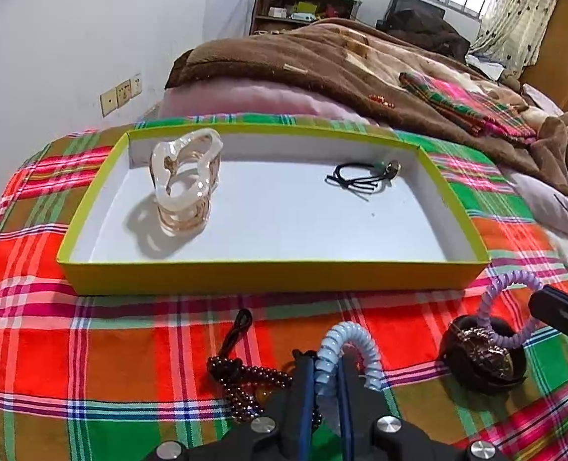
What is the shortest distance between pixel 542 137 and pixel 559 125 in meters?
0.087

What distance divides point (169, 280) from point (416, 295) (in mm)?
156

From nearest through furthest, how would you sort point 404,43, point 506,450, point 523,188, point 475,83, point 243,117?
point 506,450, point 243,117, point 523,188, point 475,83, point 404,43

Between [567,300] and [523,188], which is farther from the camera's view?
[523,188]

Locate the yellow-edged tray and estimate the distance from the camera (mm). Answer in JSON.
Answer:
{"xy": [274, 275], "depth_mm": 163}

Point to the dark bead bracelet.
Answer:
[241, 384]

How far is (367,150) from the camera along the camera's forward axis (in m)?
0.280

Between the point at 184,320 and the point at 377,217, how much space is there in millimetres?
163

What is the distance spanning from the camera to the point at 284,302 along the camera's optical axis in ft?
0.574

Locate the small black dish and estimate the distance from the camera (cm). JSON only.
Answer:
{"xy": [488, 367], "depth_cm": 13.5}

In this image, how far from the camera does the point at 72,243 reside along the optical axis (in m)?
0.160

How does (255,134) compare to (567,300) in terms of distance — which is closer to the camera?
(567,300)

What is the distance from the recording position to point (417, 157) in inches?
10.91

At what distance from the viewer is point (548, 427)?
11.8 cm

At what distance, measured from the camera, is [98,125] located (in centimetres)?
95.1

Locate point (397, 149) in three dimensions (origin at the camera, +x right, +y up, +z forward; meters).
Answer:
(0.107, 0.082, 0.278)

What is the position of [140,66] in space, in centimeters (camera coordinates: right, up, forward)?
(-61.4, 71.0, 105.9)

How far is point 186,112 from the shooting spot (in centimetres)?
48.6

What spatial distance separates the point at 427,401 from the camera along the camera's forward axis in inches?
5.37

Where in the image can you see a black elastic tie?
(363,176)

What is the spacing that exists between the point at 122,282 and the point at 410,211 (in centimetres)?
22.5
